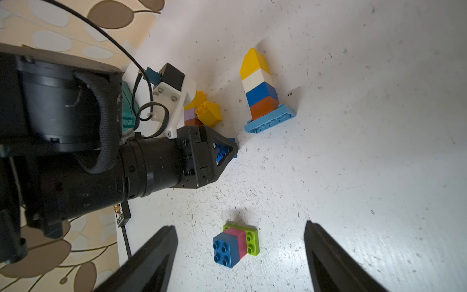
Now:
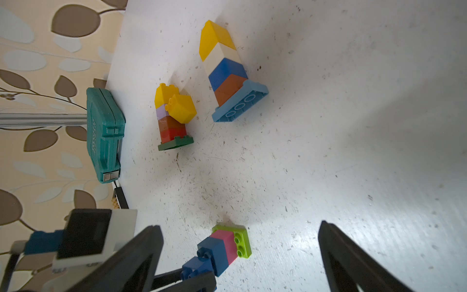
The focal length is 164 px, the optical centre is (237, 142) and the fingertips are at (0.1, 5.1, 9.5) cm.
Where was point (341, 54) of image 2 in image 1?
[361, 98]
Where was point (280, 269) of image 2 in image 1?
[285, 267]
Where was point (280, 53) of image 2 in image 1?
[311, 86]
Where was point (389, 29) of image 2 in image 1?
[399, 87]
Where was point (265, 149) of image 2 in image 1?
[286, 161]
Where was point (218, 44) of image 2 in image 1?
[260, 69]
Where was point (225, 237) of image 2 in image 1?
[239, 234]
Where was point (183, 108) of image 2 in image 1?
[212, 115]
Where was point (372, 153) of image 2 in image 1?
[377, 177]
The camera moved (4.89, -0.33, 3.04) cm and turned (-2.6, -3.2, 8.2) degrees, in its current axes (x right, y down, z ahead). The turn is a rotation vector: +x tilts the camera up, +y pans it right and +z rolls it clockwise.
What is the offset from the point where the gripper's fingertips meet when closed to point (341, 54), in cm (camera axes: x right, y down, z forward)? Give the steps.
Same point in image 1: (361, 98)
Lens distortion: small
Without the rotation = (361, 98) rotated by (2.6, 3.2, -8.2) degrees = (370, 69)
Disparity in x = 370 − 341 = 29 px
Pixels from centre = 370 − 237 = 133 px
Depth = (focal length × move right − pixels from centre × move ahead) ÷ disparity = (164 × 4.89 − 133 × 3.04) ÷ 29 = (801.96 − 404.32) ÷ 29 = 397.64 ÷ 29 = 13.7 cm
Right of the camera ≈ 8.7 cm
Down from the camera ≈ -6.9 cm
From the fingertips = (right, down, depth) − fingertips = (8.7, -6.9, 13.7) − (0.1, 5.1, 9.5) = (8.6, -12.0, 4.2) cm
Would the fingertips close on that exact spot? no
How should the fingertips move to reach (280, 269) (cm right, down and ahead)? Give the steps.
Same point in image 1: (285, 267)
Lens distortion: small
Without the rotation = (285, 267) rotated by (2.6, 3.2, -8.2) degrees = (310, 250)
Disparity in x = 310 − 280 = 30 px
Pixels from centre = 310 − 237 = 73 px
Depth = (focal length × move right − pixels from centre × move ahead) ÷ disparity = (164 × 4.89 − 73 × 3.04) ÷ 30 = (801.96 − 221.92) ÷ 30 = 580.04 ÷ 30 = 19.3 cm
Right of the camera ≈ 5.1 cm
Down from the camera ≈ 14.0 cm
From the fingertips = (right, down, depth) − fingertips = (5.1, 14.0, 19.3) − (0.1, 5.1, 9.5) = (5.0, 8.9, 9.8) cm
Would the fingertips close on that exact spot? no
